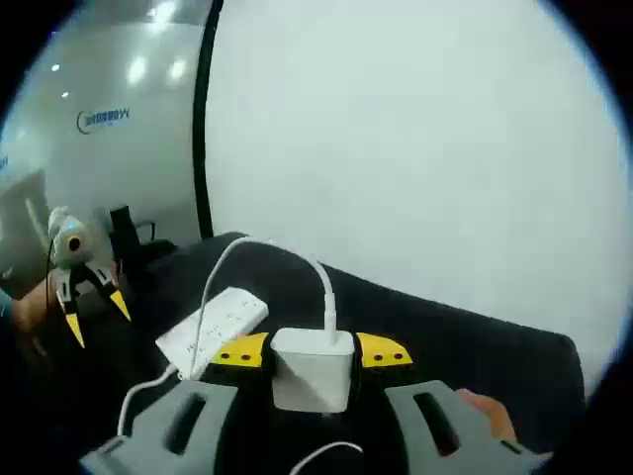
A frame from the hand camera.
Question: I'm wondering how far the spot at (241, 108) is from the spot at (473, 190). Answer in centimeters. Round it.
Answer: 68

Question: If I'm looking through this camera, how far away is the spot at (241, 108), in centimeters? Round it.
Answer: 56

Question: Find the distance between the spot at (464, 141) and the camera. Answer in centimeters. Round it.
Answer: 27

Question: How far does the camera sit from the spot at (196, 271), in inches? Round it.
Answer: 19

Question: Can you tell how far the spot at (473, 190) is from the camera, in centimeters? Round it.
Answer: 29

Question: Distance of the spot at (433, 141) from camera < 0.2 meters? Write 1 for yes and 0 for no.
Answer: 0

